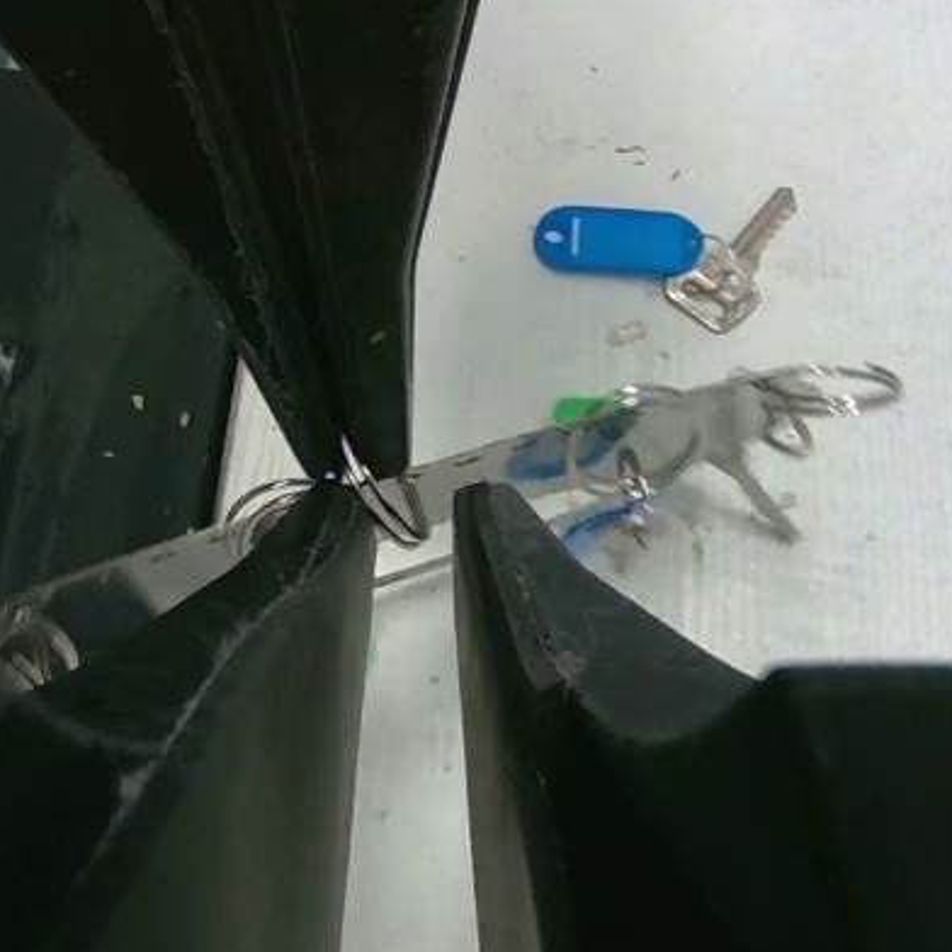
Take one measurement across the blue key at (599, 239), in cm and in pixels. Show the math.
Real span ≈ 4.9 cm
Endpoints: (535, 235), (702, 246)
Span in the image = √((702 − 535)² + (246 − 235)²) = 167 px
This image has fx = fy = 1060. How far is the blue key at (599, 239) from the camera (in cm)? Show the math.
Depth = focal length × real span / span in the image = 1060 × 4.9 / 167 = 31.1 cm
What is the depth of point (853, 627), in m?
0.27
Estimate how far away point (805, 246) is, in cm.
31.0
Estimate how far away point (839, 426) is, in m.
0.29
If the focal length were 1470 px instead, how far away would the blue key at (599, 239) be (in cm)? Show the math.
Depth = focal length × real span / span in the image = 1470 × 4.9 / 167 = 43.1 cm
